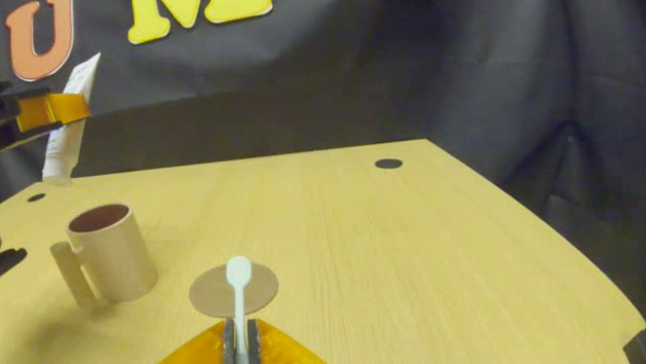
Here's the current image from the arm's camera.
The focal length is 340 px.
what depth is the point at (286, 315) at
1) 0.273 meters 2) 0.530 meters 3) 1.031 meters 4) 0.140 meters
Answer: 1
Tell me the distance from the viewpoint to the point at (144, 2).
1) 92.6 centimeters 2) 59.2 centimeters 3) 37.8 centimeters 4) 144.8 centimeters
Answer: 2
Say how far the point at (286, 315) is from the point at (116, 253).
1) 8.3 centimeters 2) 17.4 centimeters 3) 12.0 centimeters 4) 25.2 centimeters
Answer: 2
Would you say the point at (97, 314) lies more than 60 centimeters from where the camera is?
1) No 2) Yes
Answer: 1
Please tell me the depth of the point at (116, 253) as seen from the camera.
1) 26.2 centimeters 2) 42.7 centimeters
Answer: 1
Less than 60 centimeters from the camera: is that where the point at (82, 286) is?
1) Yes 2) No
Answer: 1
